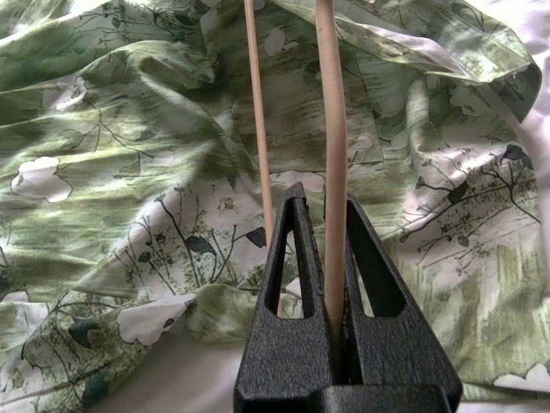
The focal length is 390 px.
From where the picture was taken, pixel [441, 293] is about 0.262 metres away.
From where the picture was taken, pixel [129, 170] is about 0.321 metres away.
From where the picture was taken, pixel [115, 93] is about 0.346 metres away.
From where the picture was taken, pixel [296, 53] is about 0.353 metres away.
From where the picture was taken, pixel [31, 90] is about 0.336 metres away.
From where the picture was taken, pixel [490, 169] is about 0.274 metres away.
